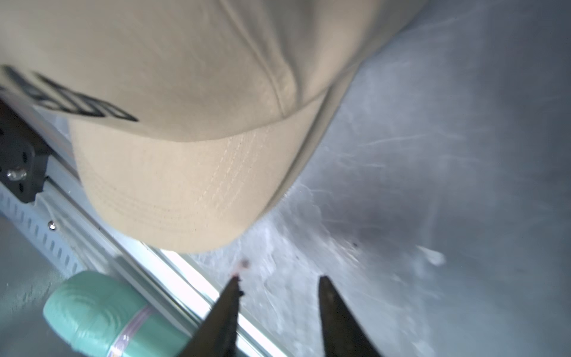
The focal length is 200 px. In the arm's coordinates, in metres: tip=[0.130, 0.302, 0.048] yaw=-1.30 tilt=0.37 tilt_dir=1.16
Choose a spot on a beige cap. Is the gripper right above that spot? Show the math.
Beige cap: pixel (181, 161)
Going straight down, the gripper lands at: (296, 245)
Offset right in the picture ≈ -0.075 m
Offset up in the picture ≈ 0.049 m
Picture right, in the arm's axes = (cos(yaw), sin(yaw)) = (cos(-1.30), sin(-1.30)) = (0.267, -0.964)
Picture up, in the arm's axes = (-sin(yaw), cos(yaw)) = (0.964, 0.267)
Move = offset right * picture right + offset up * picture up = -0.075 * (0.267, -0.964) + 0.049 * (0.964, 0.267) = (0.027, 0.085) m
Target = tip + move = (0.130, 0.302) + (0.027, 0.085) = (0.157, 0.387) m
Length of the move = sqrt(0.027^2 + 0.085^2) = 0.089 m
Lined up (within 0.02 m)? 0.089 >= 0.02, so no
